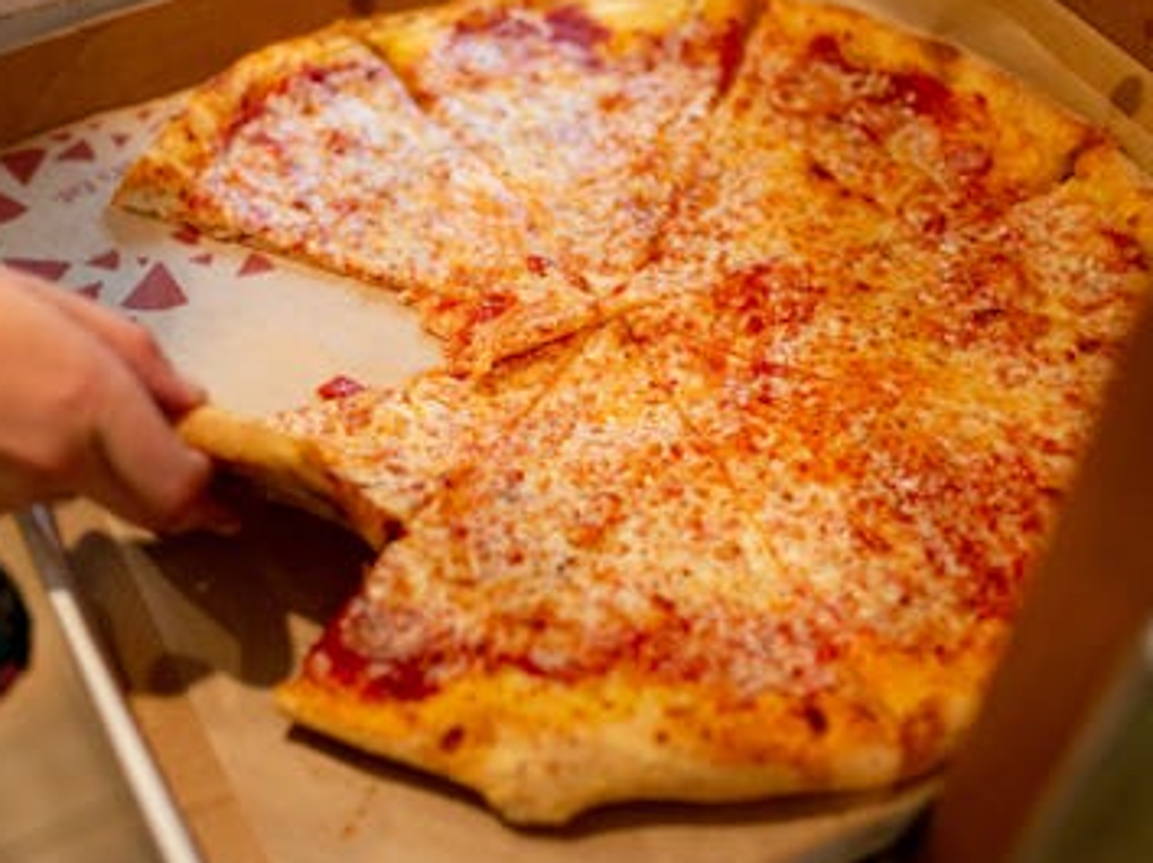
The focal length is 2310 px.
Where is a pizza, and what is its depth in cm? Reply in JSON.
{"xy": [675, 379], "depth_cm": 85.9}
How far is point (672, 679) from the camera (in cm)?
74.7
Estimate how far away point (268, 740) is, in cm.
76.5
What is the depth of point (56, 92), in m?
0.985
